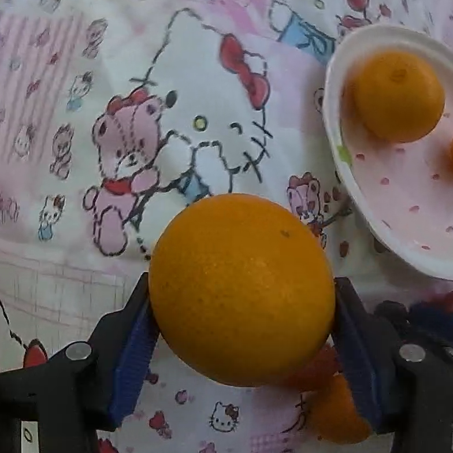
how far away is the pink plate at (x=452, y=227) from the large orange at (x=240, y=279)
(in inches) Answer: 8.5 inches or so.
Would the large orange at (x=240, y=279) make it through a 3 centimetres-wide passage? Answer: no
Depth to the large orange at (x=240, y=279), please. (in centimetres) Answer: The camera is 8.7 centimetres from the large orange at (x=240, y=279).
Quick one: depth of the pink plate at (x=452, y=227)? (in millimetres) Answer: Close to 236 millimetres.
